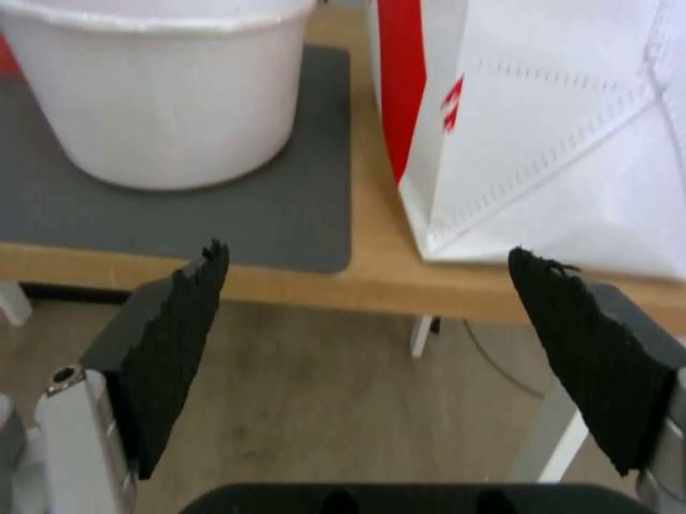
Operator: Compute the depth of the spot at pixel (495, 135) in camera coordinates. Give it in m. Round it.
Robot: 0.18
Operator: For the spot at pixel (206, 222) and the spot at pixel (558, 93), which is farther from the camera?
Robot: spot at pixel (206, 222)
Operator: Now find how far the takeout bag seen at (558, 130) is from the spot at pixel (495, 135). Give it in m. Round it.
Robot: 0.03
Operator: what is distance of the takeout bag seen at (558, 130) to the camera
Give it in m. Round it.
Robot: 0.18
